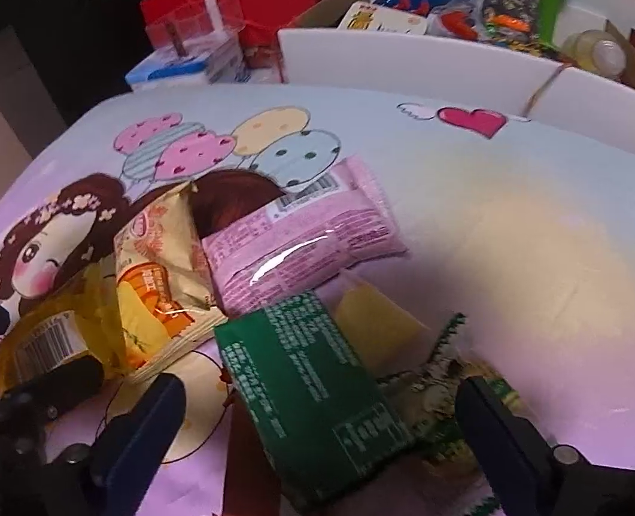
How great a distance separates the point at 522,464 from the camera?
64mm

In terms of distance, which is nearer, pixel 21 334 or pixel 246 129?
pixel 21 334

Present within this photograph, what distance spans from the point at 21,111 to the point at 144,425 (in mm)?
726

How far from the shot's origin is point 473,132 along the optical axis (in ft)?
0.801

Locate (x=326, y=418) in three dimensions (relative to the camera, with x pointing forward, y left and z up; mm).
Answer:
(107, -3, -50)

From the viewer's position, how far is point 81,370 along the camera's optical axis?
0.426 feet

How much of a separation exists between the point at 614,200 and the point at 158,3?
0.637 metres

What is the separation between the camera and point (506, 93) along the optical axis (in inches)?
10.95

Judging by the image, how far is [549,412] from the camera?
13.1 cm

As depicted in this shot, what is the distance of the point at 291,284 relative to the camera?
0.558 feet

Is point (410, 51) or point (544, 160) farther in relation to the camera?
point (410, 51)

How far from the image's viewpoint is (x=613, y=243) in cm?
17.4

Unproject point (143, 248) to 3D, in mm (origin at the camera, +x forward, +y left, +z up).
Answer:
(167, 86, 5)

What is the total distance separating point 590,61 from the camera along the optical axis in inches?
11.09

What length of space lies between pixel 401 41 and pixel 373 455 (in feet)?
1.061

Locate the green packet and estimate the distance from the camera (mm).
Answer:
(310, 384), 115 mm

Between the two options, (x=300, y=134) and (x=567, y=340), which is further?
(x=300, y=134)

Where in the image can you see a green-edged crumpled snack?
(449,389)

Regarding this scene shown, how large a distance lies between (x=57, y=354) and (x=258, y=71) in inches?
19.58
